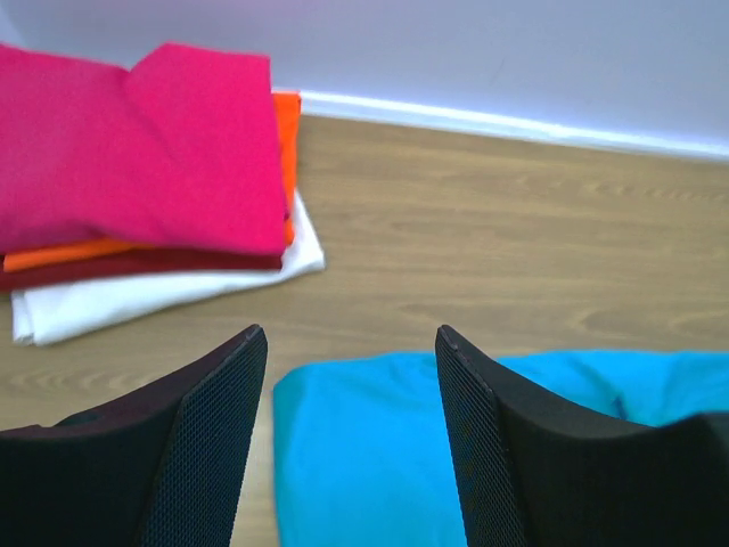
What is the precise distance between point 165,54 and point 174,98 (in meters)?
0.059

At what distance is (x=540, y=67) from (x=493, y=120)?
0.078m

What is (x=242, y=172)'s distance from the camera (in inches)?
14.45

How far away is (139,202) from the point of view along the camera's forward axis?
0.329 m

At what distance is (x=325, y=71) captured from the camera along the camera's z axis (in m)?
0.504

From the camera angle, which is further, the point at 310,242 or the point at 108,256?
the point at 310,242

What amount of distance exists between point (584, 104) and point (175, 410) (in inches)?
23.50

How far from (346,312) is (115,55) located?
1.278 feet

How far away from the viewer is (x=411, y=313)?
431 mm

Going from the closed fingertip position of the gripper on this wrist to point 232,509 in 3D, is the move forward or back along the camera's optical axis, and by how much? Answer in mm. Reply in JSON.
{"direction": "back", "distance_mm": 36}

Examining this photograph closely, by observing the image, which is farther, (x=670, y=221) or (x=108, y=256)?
(x=670, y=221)

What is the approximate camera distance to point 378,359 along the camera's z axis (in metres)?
0.399

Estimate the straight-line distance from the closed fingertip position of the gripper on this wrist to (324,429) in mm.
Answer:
243

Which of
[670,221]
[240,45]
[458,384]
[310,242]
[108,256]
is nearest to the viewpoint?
[458,384]

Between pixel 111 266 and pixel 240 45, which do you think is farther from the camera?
pixel 240 45

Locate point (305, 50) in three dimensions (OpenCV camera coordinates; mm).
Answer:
(-67, -248, 481)

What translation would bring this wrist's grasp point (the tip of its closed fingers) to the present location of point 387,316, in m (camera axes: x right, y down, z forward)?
(0.026, 0.017, 0.277)

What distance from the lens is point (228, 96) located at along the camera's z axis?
0.400 metres

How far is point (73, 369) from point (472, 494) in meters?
0.381

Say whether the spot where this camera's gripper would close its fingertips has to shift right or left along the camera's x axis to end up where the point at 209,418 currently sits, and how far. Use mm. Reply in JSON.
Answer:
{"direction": "left", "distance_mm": 28}

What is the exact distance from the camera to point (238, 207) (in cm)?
35.6

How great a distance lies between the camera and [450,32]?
18.04 inches

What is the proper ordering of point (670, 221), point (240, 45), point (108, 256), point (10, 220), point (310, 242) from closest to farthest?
point (10, 220) < point (108, 256) < point (310, 242) < point (240, 45) < point (670, 221)

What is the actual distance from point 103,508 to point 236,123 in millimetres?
375

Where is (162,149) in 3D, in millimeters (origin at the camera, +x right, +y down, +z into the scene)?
(-164, -103, 354)

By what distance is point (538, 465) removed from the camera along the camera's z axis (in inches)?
2.37

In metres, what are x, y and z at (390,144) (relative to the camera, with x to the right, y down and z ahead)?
(0.026, -0.156, 0.515)
